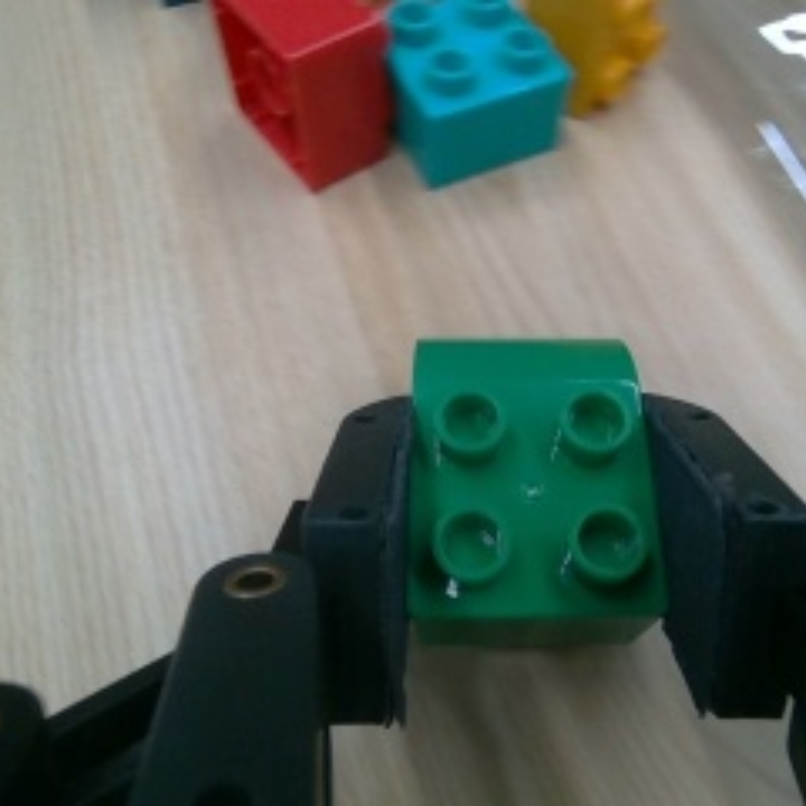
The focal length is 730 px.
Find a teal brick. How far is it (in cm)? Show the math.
Location: (478, 68)
Endpoints: (397, 94), (565, 94)
Size in the image = 565 - 397 = 168 px
True size ≈ 3.4 cm
Depth = focal length * true size / size in the image = 730 * 3.4 / 168 = 14.8 cm
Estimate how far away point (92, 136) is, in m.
0.157
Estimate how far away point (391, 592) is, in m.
0.072
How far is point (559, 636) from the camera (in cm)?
9.9
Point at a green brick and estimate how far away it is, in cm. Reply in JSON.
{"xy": [532, 532], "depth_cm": 8.6}
